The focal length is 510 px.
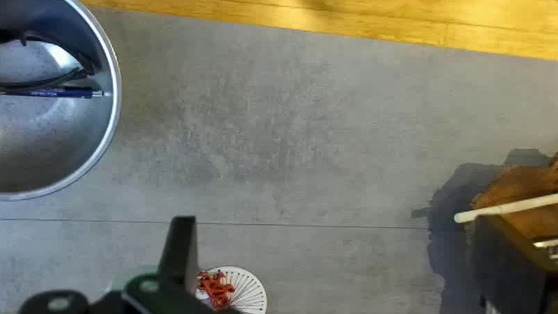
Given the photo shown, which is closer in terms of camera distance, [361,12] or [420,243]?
[420,243]

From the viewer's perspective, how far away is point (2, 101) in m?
0.474

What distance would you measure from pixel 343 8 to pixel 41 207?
102.9cm

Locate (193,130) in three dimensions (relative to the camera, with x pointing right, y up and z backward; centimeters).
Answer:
(-9.3, 2.9, -54.5)

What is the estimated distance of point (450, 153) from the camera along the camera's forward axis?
643 millimetres

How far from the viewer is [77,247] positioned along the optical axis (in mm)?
539

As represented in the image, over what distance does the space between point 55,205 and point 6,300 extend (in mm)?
124

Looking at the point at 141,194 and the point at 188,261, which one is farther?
the point at 141,194

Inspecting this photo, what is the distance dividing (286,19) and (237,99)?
82.6cm

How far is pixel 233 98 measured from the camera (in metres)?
0.549

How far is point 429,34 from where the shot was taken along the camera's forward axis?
1.426 meters

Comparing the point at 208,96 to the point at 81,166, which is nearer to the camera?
the point at 81,166

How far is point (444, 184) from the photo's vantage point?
2.138 ft

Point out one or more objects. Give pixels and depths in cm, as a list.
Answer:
- silver bowl (12,162): 47.4 cm
- grey tabletop (303,95): 57.1 cm

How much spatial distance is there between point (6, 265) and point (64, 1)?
0.959 feet

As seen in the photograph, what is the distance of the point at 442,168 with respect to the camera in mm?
645

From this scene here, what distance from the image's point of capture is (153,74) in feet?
1.705

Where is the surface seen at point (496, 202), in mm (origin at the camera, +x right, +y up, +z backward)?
(260, -55, -634)
